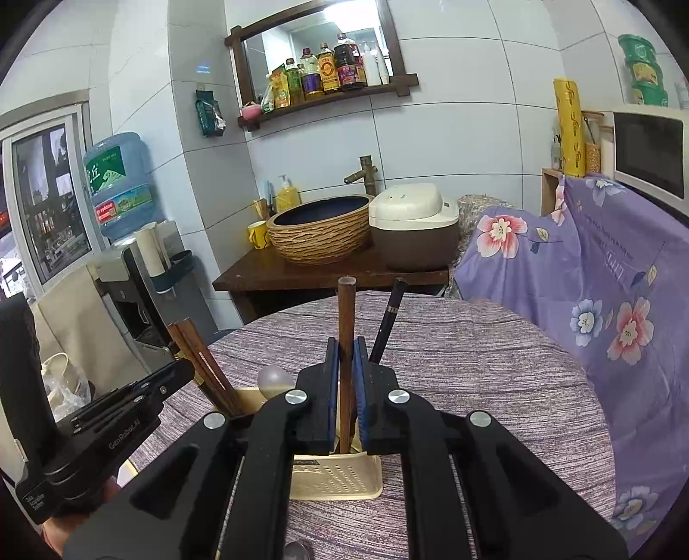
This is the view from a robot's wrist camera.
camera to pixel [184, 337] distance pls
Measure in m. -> Its depth is about 0.200 m.
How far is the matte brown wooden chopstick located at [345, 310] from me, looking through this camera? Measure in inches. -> Roughly 4.6 in from the viewpoint.
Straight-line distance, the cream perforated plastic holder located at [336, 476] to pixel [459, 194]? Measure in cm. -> That's roughly 105.5 cm.
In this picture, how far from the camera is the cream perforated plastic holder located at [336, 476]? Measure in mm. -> The cream perforated plastic holder located at [336, 476] sits about 178 mm away.
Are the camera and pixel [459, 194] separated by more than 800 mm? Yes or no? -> Yes.
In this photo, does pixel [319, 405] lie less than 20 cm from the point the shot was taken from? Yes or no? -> Yes.
